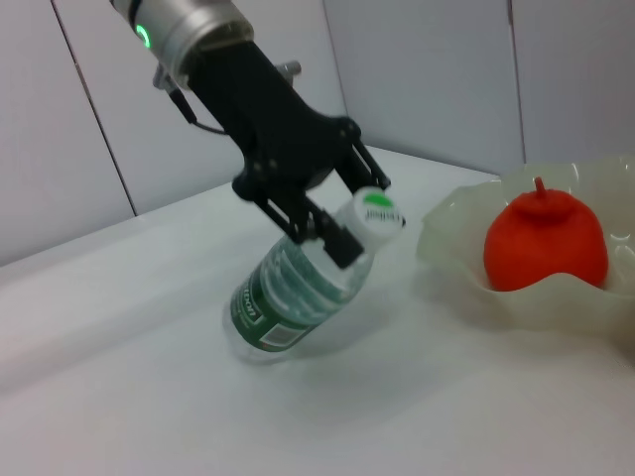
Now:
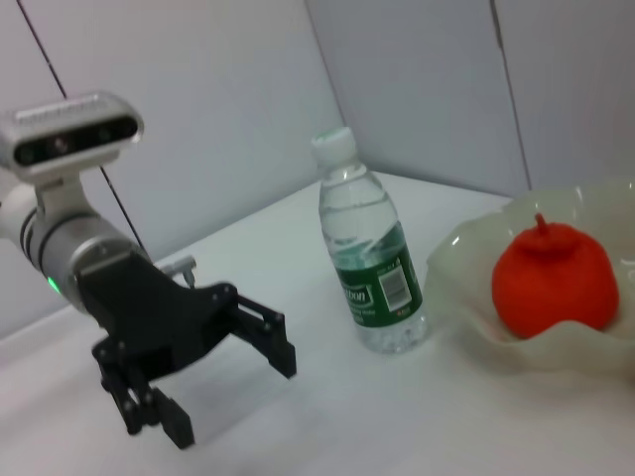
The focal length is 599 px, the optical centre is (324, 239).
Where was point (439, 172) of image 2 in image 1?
[434, 148]
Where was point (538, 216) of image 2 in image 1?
[537, 180]
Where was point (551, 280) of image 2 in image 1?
[545, 241]
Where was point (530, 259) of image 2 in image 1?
[526, 220]
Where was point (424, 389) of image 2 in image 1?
[411, 339]
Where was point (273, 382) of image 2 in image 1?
hidden
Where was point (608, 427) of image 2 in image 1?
[591, 380]
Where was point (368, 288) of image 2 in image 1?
hidden
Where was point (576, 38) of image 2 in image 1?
[588, 14]
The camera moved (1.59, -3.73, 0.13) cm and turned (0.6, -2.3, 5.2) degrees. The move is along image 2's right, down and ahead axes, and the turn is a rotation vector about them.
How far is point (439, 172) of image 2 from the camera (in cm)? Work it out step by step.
Same point in image 1: (434, 148)
Lens distortion: small
Corrected for the turn = (434, 148) rotated by (-0.6, 2.3, -5.2) degrees = (450, 143)
Parallax in y = 143 − 172 = -29 px
Pixels from centre = 143 − 239 = -96 px
Depth = (focal length × move down − pixels from centre × move ahead) ÷ parallax = (599 × (-3.73) − (-96) × 0.13) ÷ (-29) = (-2234.27 − (-12.48)) ÷ (-29) = -2221.79 ÷ (-29) = 76.6 cm
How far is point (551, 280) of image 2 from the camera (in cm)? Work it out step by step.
Same point in image 1: (545, 241)
Lens distortion: small
Corrected for the turn = (545, 241) rotated by (-0.6, 2.3, -5.2) degrees = (572, 226)
Parallax in y = 226 − 280 = -54 px
Pixels from centre = 226 − 239 = -13 px
Depth = (focal length × move down − pixels from centre × move ahead) ÷ parallax = (599 × (-3.73) − (-13) × 0.13) ÷ (-54) = (-2234.27 − (-1.69)) ÷ (-54) = -2232.58 ÷ (-54) = 41.3 cm
